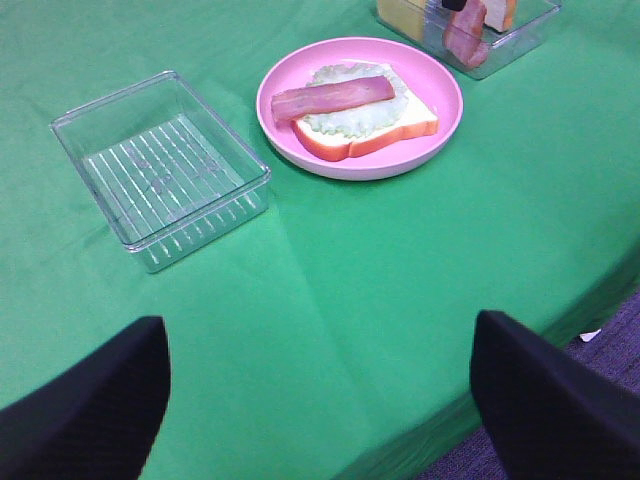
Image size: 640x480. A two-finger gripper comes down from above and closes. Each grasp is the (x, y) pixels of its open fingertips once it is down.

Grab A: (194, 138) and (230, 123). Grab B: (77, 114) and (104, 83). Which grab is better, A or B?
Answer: A

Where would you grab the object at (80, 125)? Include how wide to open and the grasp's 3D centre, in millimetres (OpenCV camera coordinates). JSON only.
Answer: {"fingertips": [[201, 147], [236, 129]], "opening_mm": 41, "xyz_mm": [-100, -81, 500]}

